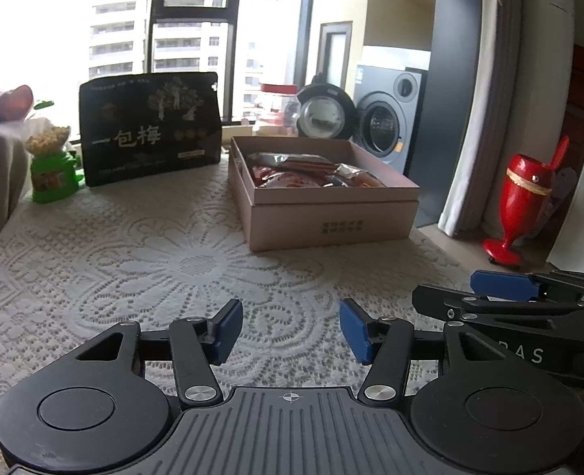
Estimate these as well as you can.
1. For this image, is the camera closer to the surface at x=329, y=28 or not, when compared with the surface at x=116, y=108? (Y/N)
N
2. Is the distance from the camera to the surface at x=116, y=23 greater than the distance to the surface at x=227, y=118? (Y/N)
N
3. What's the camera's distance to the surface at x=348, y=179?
~36 centimetres
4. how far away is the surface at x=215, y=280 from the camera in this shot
~26 centimetres
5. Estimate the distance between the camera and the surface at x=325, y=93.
~189 centimetres
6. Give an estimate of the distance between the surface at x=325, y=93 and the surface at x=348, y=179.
~178 centimetres
